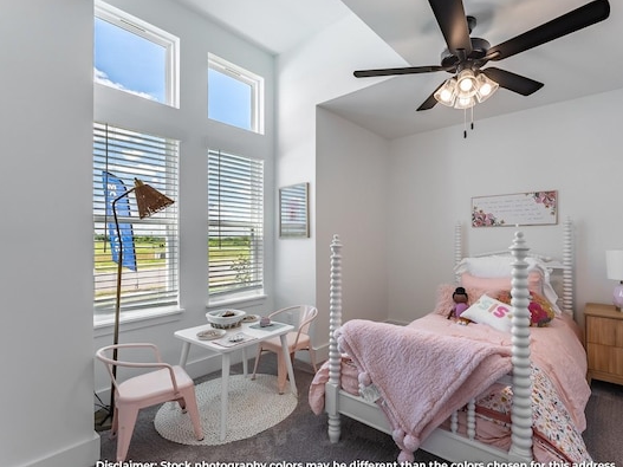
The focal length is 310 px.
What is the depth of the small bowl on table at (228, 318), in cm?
239.3
